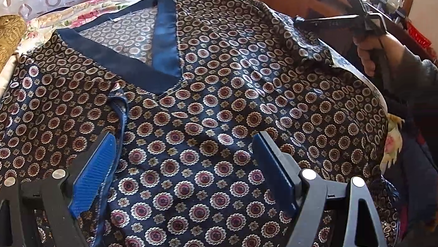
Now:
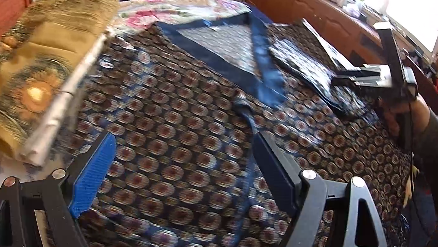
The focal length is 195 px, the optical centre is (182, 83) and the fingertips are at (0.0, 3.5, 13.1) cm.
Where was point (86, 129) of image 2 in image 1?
out of view
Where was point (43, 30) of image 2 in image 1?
out of view
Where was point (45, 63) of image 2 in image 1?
out of view
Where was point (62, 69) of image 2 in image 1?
out of view
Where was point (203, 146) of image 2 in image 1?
[71, 148]
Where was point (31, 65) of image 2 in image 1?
out of view
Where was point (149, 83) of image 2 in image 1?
[39, 94]
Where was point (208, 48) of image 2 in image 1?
[102, 43]
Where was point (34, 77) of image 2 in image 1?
out of view
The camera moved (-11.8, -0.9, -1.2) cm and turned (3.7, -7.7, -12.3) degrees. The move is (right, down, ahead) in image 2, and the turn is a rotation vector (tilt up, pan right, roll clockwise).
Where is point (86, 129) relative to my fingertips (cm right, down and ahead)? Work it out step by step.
In image 1: out of view, so can't triangulate
Estimated depth ≈ 17.1 cm
Right of the camera ≈ -9.4 cm
Down from the camera ≈ 4.4 cm
Offset = (right, down, depth) − fingertips = (-9.4, 4.4, 17.1) − (0.0, 3.5, 13.1) = (-9.4, 0.9, 4.0) cm
Between the fingers? no
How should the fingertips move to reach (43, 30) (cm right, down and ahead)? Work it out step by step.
In image 1: out of view, so can't triangulate
Estimated depth ≈ 21.6 cm
Right of the camera ≈ -19.7 cm
Down from the camera ≈ -7.4 cm
Offset = (right, down, depth) − fingertips = (-19.7, -7.4, 21.6) − (0.0, 3.5, 13.1) = (-19.7, -10.9, 8.5) cm
Between the fingers? no
